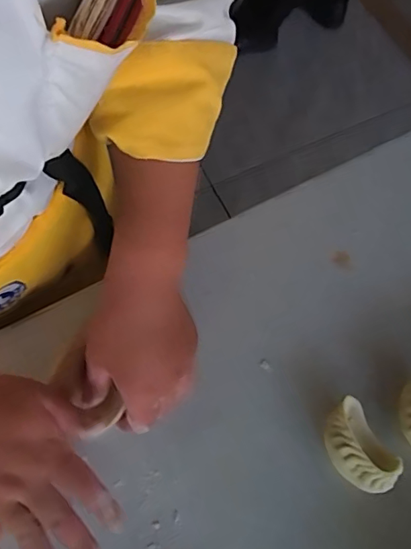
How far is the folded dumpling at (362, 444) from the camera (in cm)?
39.6
